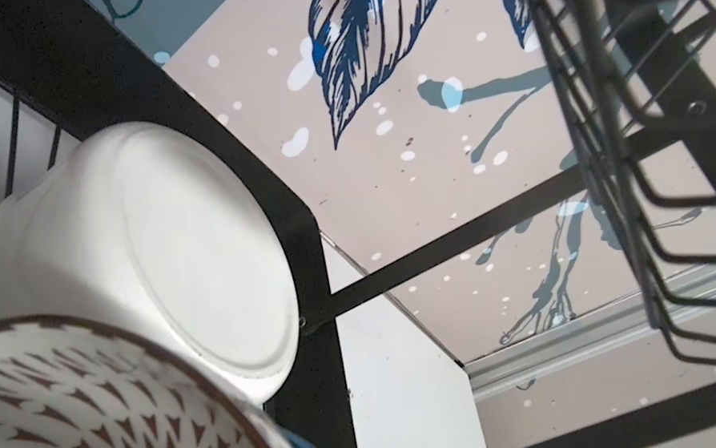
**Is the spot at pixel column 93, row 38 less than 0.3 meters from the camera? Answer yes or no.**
Yes

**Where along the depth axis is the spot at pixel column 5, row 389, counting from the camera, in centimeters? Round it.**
11 centimeters

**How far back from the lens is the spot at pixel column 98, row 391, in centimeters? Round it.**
12 centimeters

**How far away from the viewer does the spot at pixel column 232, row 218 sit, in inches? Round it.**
8 inches

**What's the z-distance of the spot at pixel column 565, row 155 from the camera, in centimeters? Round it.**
54 centimeters

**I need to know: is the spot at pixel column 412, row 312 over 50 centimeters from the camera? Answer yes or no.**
Yes

